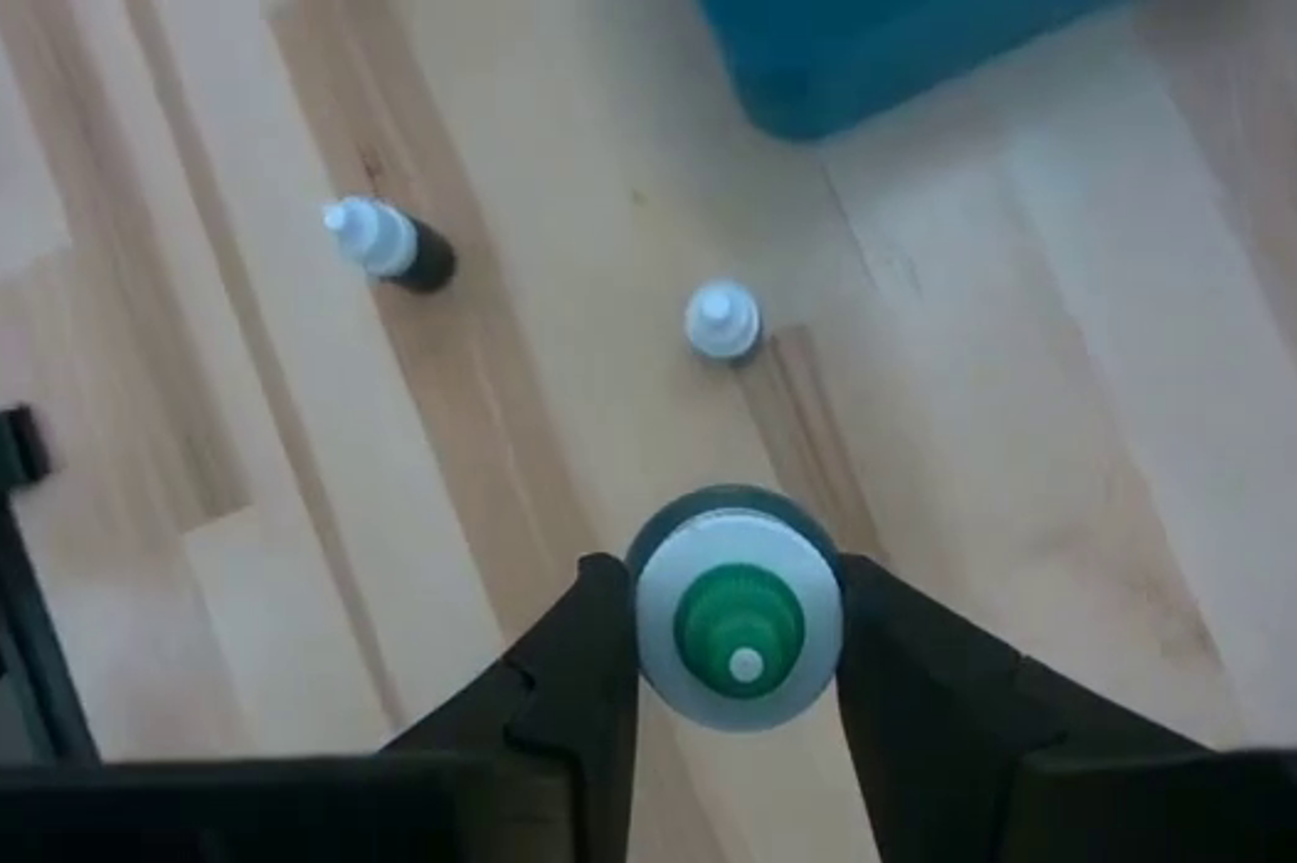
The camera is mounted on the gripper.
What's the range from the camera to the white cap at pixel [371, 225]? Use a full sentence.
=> The white cap at pixel [371, 225] has a depth from the camera of 19.6 centimetres.
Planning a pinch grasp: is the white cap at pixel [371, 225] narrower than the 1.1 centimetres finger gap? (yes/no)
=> no
